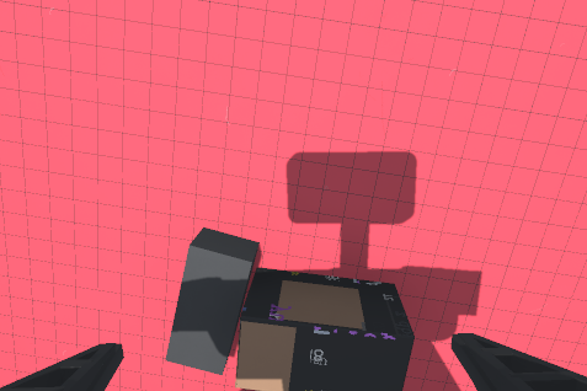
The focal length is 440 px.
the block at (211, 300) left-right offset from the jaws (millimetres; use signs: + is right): -39
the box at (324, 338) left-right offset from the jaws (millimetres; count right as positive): +17
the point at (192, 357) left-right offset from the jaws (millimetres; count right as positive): -52
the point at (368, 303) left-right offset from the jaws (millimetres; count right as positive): +42
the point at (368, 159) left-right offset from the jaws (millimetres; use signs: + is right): +44
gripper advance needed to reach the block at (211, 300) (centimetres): 10.2
